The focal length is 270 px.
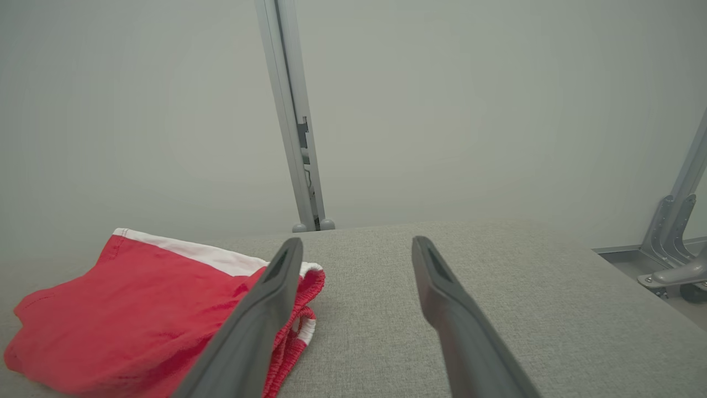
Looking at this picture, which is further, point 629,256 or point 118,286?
point 629,256

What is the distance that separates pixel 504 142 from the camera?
0.644 m

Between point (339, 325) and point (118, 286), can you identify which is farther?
point (118, 286)

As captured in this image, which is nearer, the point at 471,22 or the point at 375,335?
the point at 375,335

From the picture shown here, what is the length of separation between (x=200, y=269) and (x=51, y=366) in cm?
12.4

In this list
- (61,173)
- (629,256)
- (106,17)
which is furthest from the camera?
(629,256)

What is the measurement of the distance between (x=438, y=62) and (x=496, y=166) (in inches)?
11.21

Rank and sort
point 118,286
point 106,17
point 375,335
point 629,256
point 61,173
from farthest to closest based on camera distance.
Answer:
point 629,256, point 61,173, point 106,17, point 118,286, point 375,335

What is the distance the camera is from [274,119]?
612 millimetres

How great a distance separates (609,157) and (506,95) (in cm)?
33.1

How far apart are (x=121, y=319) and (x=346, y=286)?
0.645 ft

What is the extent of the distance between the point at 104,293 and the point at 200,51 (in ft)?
1.680

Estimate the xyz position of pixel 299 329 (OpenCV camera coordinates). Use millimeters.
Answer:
(-41, 85, 215)

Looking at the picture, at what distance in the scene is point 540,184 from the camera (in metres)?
0.692

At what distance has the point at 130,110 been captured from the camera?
591mm

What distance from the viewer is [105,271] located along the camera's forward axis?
297mm

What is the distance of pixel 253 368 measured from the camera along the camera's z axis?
0.063m

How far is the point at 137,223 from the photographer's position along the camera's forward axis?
28.02 inches

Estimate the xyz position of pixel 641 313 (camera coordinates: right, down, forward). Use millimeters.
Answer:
(256, 81, 228)

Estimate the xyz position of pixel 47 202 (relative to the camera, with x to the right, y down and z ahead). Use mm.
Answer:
(-792, -50, 677)

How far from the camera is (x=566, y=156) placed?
25.93 inches

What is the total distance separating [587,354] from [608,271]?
0.145m

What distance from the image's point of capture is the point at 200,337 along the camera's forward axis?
17.2cm
